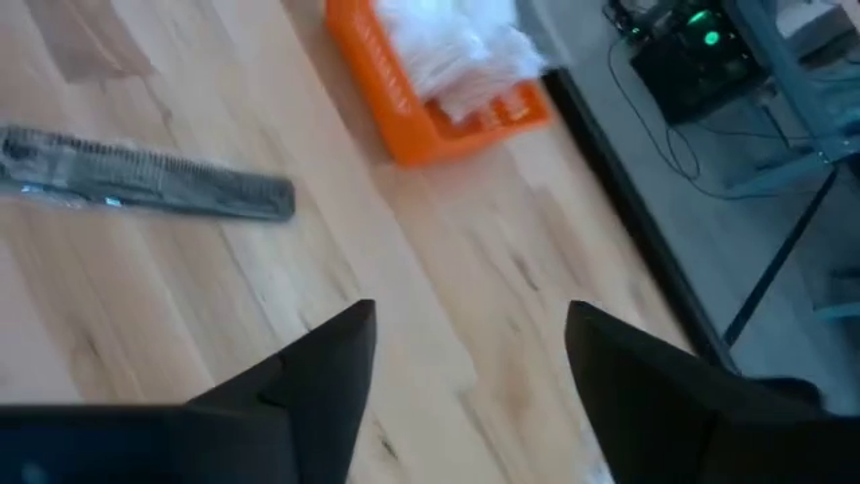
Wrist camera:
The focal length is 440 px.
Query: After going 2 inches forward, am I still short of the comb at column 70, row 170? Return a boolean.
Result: true
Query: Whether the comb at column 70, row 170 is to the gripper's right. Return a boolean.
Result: false
